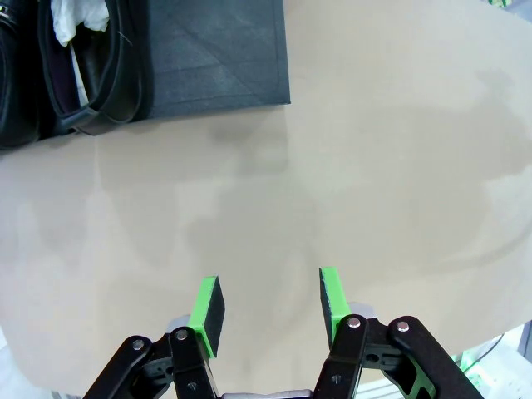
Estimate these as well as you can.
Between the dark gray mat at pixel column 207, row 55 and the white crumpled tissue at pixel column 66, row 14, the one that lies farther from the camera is the dark gray mat.
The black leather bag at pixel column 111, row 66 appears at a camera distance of 174 mm.
